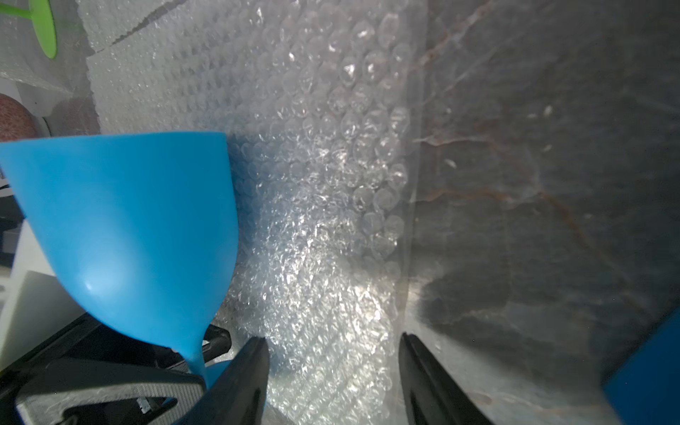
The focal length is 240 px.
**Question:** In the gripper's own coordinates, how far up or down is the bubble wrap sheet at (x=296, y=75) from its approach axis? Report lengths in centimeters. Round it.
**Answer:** up by 9 cm

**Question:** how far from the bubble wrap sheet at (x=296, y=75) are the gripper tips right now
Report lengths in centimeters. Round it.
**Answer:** 11 cm

